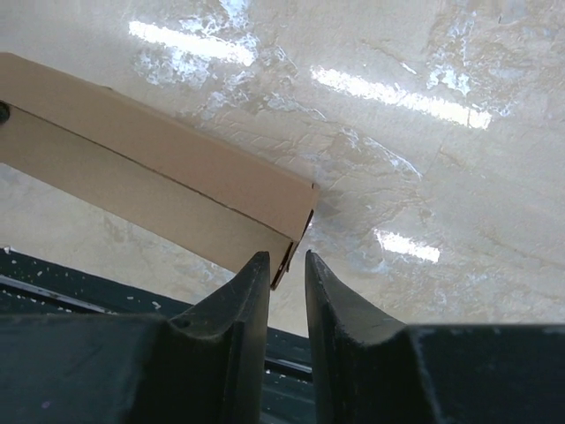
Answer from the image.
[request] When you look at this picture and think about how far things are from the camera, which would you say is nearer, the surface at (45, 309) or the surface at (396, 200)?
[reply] surface at (396, 200)
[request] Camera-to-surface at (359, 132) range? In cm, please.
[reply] 25.4
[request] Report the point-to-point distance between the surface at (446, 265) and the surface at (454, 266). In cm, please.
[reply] 0.6
